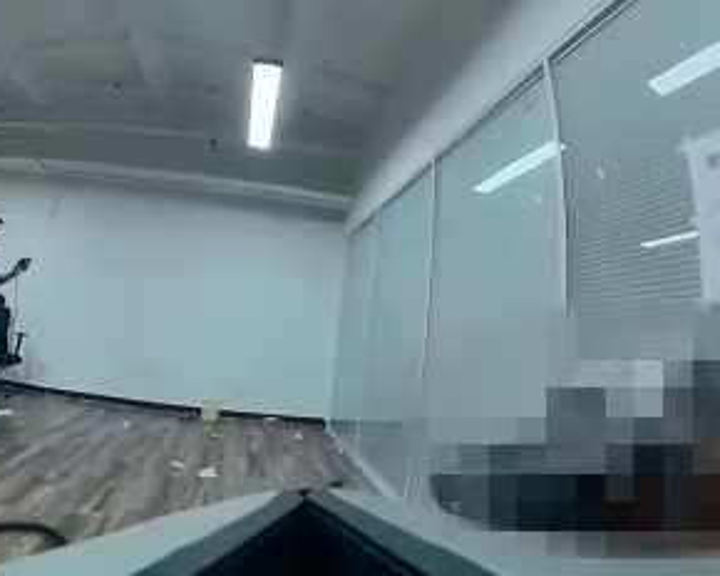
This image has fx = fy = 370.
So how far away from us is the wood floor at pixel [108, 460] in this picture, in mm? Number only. 2203
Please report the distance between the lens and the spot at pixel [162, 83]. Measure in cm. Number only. 355.0
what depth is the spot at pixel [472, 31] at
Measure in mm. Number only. 2192
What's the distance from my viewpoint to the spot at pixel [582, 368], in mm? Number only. 1279
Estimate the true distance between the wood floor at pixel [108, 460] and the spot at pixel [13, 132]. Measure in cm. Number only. 400.6
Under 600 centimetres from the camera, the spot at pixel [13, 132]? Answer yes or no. yes
